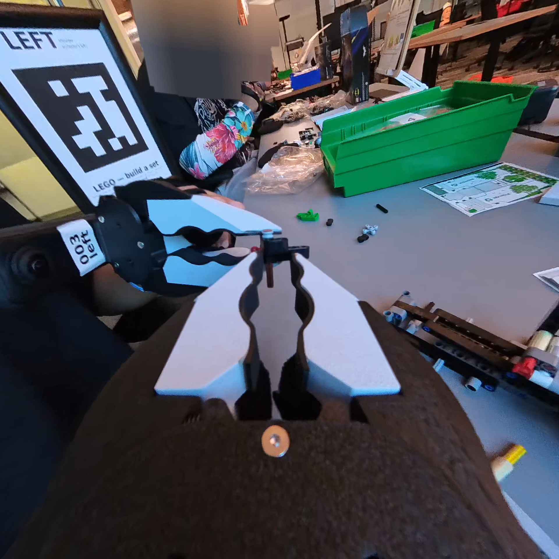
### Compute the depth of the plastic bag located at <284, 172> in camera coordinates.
Its depth is about 58.0 centimetres.

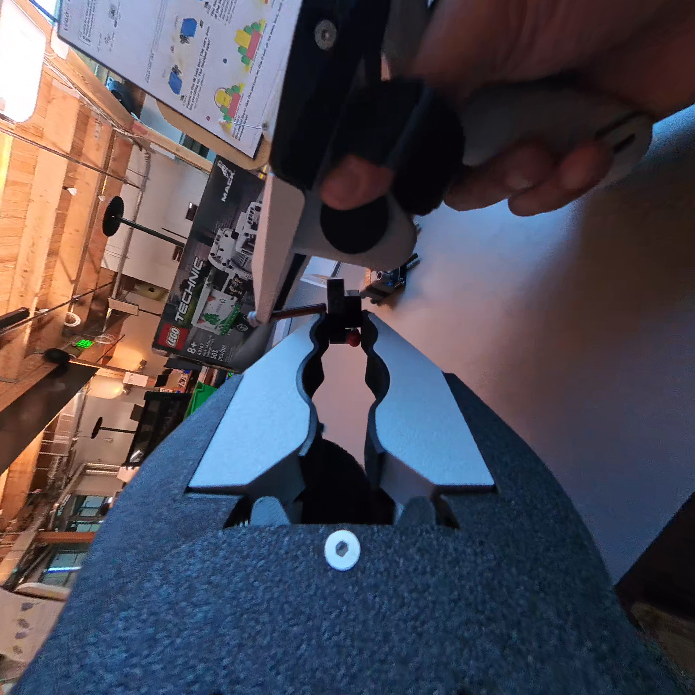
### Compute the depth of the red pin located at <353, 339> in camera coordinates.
Its depth is about 13.7 centimetres.

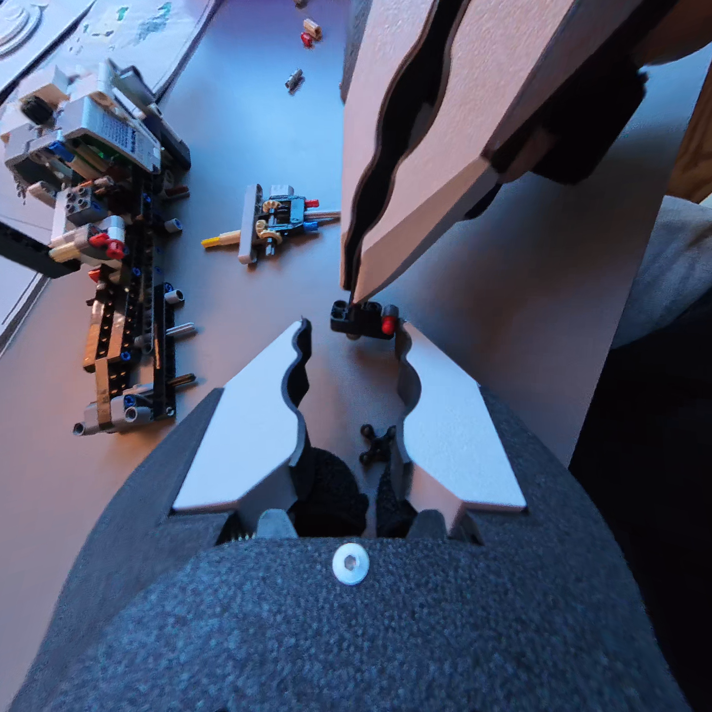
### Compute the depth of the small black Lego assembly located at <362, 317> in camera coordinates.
Its depth is about 13.5 centimetres.

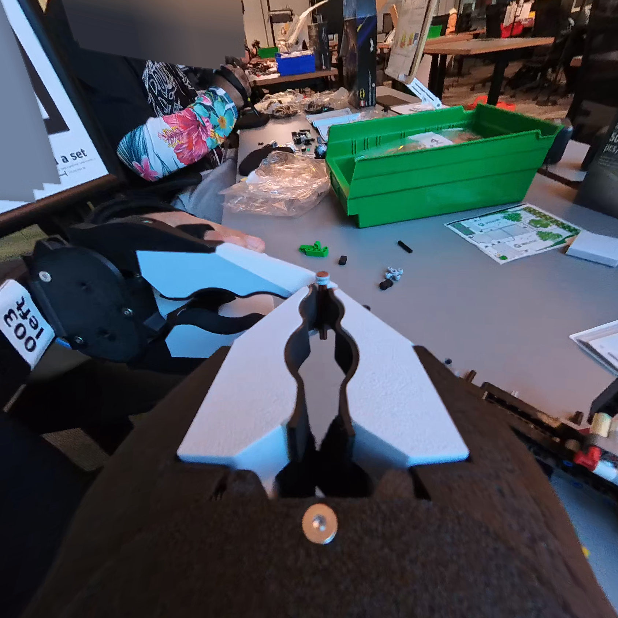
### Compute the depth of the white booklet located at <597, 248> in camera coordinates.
Its depth is about 32.8 centimetres.

